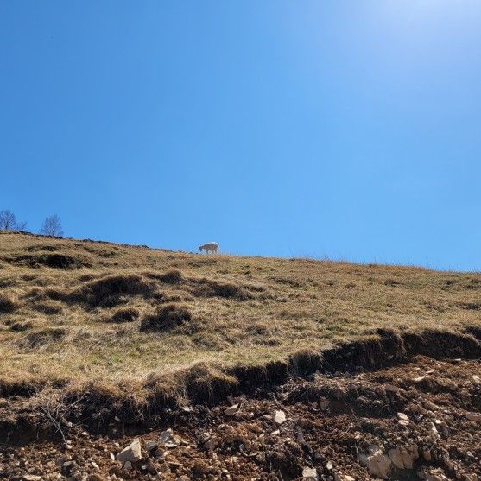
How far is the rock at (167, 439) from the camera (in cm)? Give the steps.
Opposite edges: (158, 440), (180, 440)
Real size ≈ 28.8 cm
Apparent size = 180 − 158 = 22 px
Focal length ≈ 460 px
Depth = focal length × real size ÷ apparent size = 460 × 28.8 ÷ 22 = 602.2 cm
